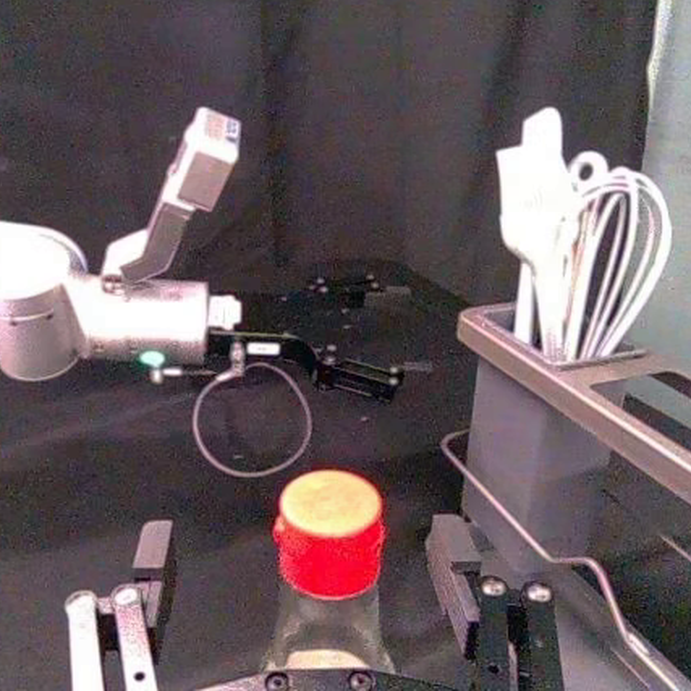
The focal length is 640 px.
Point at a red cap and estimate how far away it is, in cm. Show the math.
Position in the image: (330, 533)
Edges: (329, 471), (329, 597)
Size in pixels = 597 - 471 = 126 px
Real size: about 3.5 cm
Depth = focal length * real size / size in pixels = 640 * 3.5 / 126 = 17.8 cm
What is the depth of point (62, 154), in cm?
78.2
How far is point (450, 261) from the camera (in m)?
0.942
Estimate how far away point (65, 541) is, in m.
0.408
